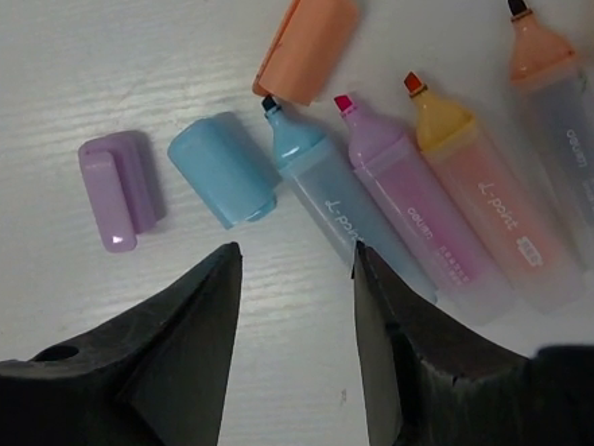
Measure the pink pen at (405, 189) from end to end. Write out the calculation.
Real span ≈ 10.5 cm
Endpoints: (342, 95), (491, 317)
Span in pixels = sqrt((491 - 342)^2 + (317 - 95)^2) = 267 px
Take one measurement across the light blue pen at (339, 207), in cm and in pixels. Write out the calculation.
Real span ≈ 2.2 cm
Endpoints: (317, 224), (364, 189)
Span in pixels = sqrt((364 - 317)^2 + (224 - 189)^2) = 59 px
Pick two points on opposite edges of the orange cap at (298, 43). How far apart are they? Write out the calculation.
Real span ≈ 2.3 cm
Endpoints: (277, 32), (336, 62)
Span in pixels = sqrt((336 - 277)^2 + (62 - 32)^2) = 66 px
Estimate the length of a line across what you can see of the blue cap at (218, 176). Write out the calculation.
Real span ≈ 2.5 cm
Endpoints: (197, 192), (252, 153)
Span in pixels = sqrt((252 - 197)^2 + (192 - 153)^2) = 67 px
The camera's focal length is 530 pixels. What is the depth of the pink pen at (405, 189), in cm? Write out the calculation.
Depth = focal length * real span / span in pixels = 530 * 10.5 / 267 = 20.8 cm
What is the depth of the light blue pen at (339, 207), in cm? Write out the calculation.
Depth = focal length * real span / span in pixels = 530 * 2.2 / 59 = 19.8 cm
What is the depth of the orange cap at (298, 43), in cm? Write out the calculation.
Depth = focal length * real span / span in pixels = 530 * 2.3 / 66 = 18.5 cm
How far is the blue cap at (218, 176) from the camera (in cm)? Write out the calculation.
Depth = focal length * real span / span in pixels = 530 * 2.5 / 67 = 19.8 cm
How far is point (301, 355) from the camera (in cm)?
23.1
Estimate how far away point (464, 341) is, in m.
0.081
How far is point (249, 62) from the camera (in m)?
0.201
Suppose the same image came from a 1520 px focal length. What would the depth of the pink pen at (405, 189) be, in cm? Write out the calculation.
Depth = focal length * real span / span in pixels = 1520 * 10.5 / 267 = 59.8 cm
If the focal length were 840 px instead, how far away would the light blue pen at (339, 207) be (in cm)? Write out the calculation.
Depth = focal length * real span / span in pixels = 840 * 2.2 / 59 = 31.3 cm
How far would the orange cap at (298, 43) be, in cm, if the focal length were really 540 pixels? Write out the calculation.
Depth = focal length * real span / span in pixels = 540 * 2.3 / 66 = 18.8 cm
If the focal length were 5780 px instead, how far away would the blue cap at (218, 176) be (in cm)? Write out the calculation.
Depth = focal length * real span / span in pixels = 5780 * 2.5 / 67 = 215.7 cm
